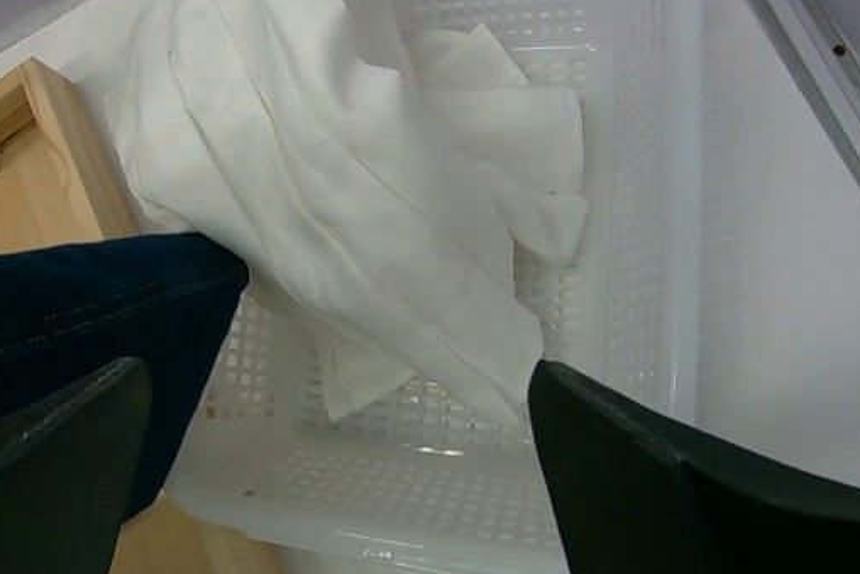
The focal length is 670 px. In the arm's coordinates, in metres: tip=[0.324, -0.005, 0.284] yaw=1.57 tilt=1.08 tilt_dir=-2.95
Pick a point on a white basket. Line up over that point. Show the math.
White basket: pixel (613, 366)
Going straight down, the gripper lands at: (469, 383)
Error right in the picture ≈ 0.075 m
Error up in the picture ≈ 0.009 m
Picture right, in the arm's axes = (cos(yaw), sin(yaw)) = (cos(1.57), sin(1.57)) = (0.001, 1.000)
Picture up, in the arm's axes = (-sin(yaw), cos(yaw)) = (-1.000, 0.001)
Move = error right · picture right + error up · picture up = 0.075 · (0.001, 1.000) + 0.009 · (-1.000, 0.001) = (-0.009, 0.075) m
New position = tip + move = (0.324, -0.005) + (-0.009, 0.075) = (0.315, 0.070) m
Distance to move = √((-0.009)² + 0.075²) = 0.076 m
Already lined up (within 0.02 m)? 0.076 ≥ 0.02, so no
